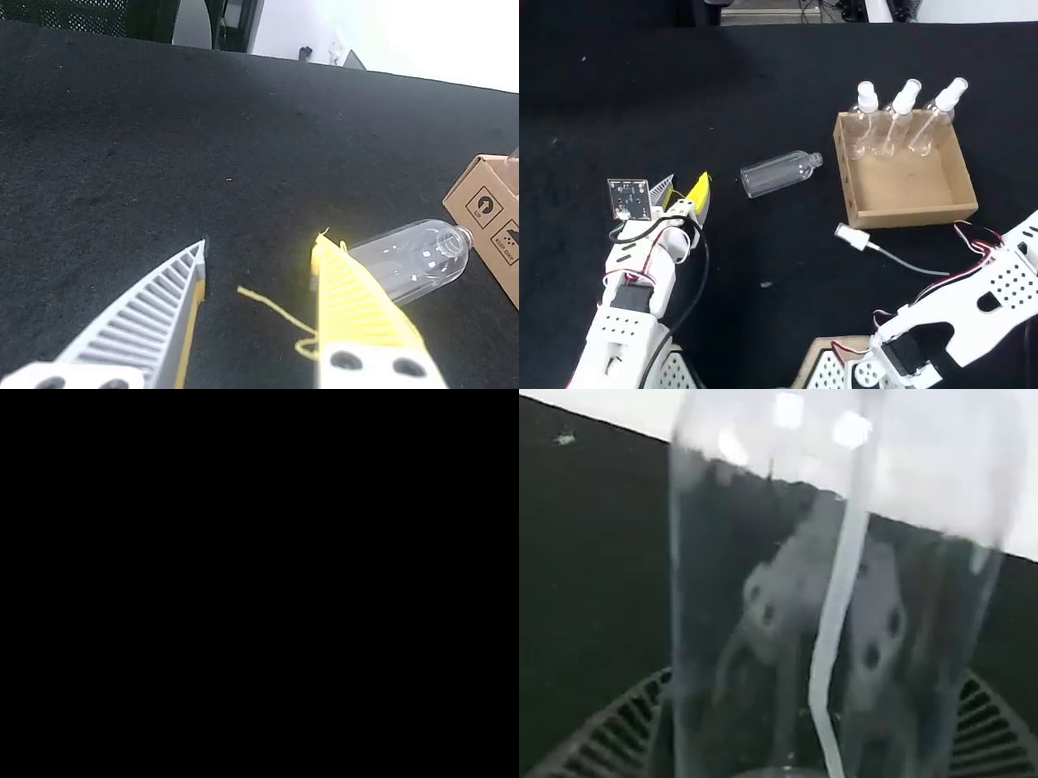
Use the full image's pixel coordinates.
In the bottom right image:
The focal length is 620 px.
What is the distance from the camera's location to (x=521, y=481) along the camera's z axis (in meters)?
0.236

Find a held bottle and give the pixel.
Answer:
(845, 524)

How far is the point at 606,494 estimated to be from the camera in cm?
23.2

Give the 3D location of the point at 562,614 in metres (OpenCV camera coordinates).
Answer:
(-0.063, 0.009, 0.183)

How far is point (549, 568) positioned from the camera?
199 mm

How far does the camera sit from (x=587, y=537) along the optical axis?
0.212 meters

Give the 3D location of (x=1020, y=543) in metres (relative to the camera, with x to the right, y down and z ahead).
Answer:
(0.092, -0.015, 0.239)

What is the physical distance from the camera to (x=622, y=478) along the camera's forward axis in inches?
9.52

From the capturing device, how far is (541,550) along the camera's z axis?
0.205m

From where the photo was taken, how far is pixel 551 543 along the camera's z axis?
20.8 centimetres

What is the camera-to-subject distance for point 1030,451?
0.222 meters
